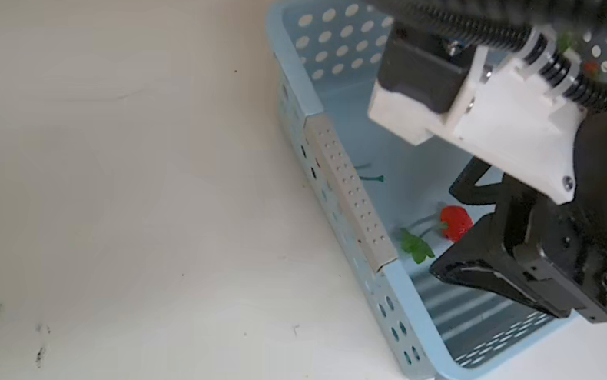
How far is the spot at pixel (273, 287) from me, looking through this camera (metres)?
0.314
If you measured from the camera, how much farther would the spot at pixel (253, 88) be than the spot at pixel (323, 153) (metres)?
0.111
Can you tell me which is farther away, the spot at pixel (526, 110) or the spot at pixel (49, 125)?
spot at pixel (49, 125)
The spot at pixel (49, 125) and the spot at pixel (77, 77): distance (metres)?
0.034
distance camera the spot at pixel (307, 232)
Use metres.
0.331
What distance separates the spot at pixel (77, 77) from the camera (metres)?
0.356
